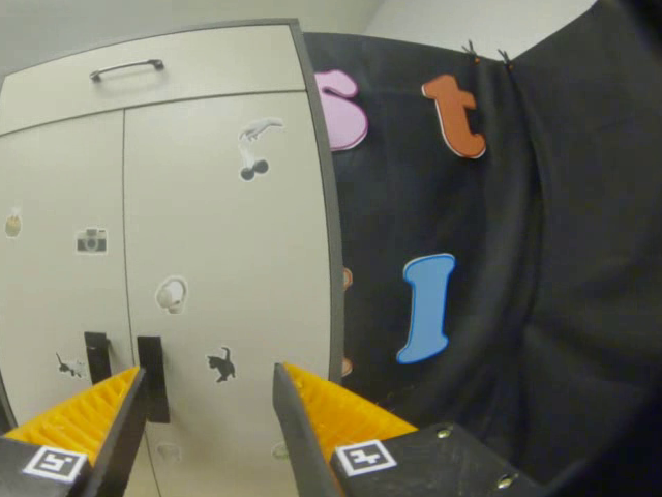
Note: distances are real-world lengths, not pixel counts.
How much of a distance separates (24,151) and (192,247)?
0.299 meters

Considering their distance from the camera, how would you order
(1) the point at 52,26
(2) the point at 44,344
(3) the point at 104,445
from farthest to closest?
1. (1) the point at 52,26
2. (2) the point at 44,344
3. (3) the point at 104,445

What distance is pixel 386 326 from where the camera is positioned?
729 mm

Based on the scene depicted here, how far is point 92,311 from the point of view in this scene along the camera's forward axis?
0.317m

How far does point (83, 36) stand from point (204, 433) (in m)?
1.609

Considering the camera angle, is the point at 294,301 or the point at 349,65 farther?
the point at 349,65

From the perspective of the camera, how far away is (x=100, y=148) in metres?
0.318

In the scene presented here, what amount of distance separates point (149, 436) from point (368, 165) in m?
0.694

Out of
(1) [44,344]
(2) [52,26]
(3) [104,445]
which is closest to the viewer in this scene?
(3) [104,445]

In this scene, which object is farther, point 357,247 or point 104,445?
point 357,247

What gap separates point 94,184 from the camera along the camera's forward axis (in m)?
0.317

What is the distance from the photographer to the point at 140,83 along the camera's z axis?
0.332 m

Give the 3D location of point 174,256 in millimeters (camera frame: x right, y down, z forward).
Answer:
(-176, 11, 343)

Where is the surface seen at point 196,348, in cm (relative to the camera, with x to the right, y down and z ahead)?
(-14.9, 13.6, 34.8)

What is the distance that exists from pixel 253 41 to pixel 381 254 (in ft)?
1.708

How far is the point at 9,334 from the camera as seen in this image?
283 mm

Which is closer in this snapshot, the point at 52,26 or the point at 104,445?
the point at 104,445

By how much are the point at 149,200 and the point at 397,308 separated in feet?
1.899

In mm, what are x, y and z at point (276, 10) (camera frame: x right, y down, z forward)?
(-140, -1415, 1333)

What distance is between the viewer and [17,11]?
0.503 m

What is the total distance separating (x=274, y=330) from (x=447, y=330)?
0.565 meters

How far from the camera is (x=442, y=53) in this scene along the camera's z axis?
0.829m

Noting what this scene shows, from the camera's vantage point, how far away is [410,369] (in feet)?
2.485
